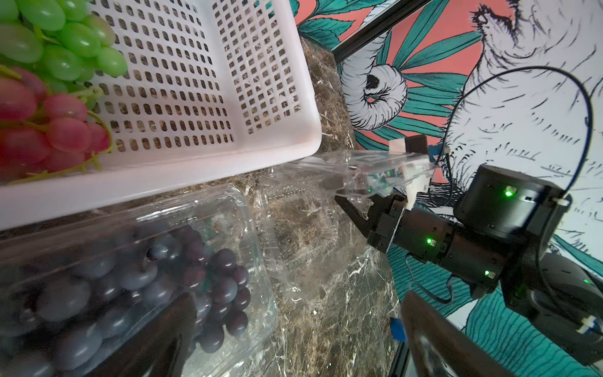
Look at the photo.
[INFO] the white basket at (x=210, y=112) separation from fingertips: 9.3 in
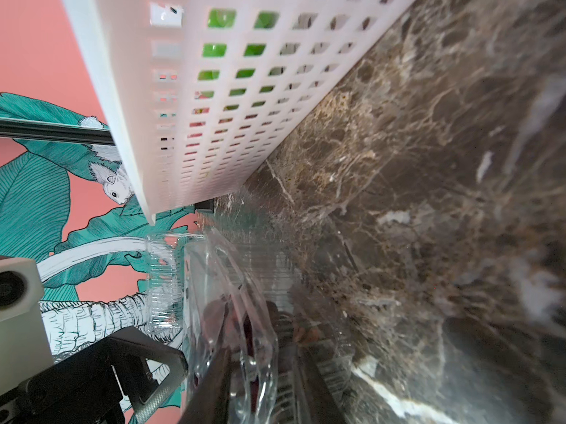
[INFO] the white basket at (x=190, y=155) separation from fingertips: 4.2 in
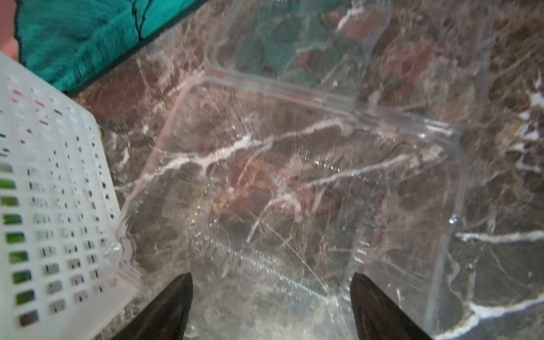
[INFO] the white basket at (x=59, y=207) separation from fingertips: 6.2 in
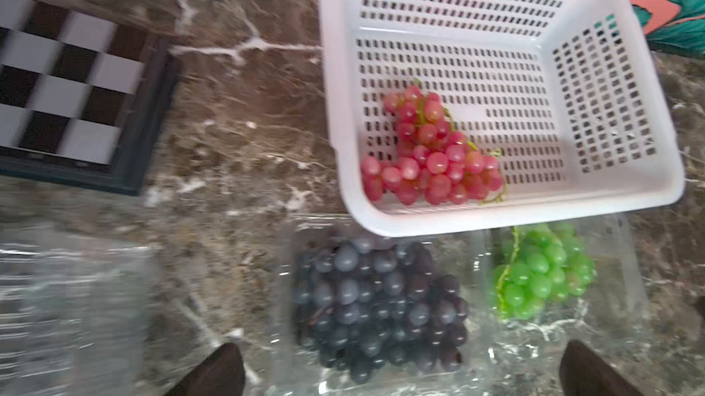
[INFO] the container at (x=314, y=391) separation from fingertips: 9.0 in
